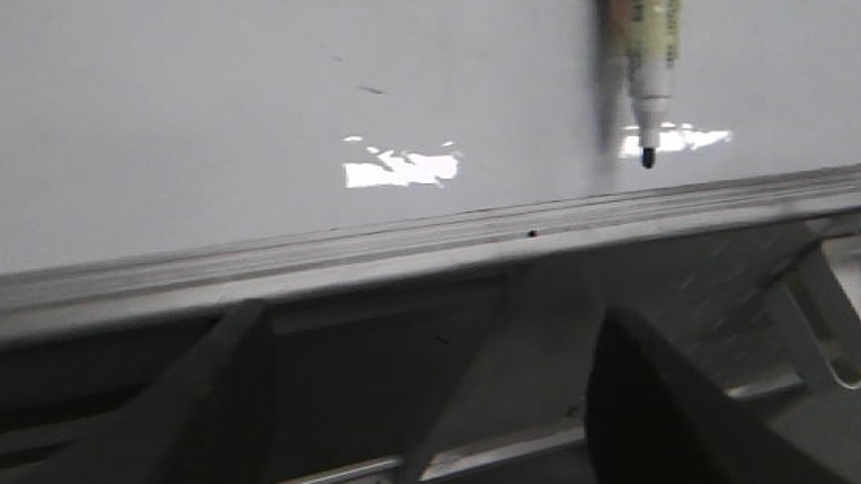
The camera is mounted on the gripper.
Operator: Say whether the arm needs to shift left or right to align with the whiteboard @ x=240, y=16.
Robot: Left.
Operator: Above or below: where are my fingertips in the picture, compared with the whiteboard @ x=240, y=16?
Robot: Below.
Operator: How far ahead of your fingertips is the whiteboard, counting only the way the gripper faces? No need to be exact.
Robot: Approx. 0.14 m.
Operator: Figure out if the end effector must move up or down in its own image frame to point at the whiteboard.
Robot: Up.
